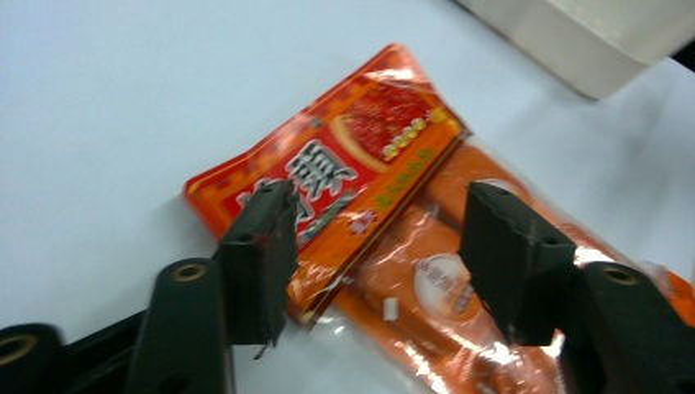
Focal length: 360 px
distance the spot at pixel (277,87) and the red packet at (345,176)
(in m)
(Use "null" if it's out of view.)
Approximately 0.087 meters.
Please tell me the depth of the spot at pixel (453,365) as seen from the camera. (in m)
I'd say 0.159 meters.
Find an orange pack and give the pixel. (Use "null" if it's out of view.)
(443,288)
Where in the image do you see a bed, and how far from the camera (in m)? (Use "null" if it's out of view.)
null
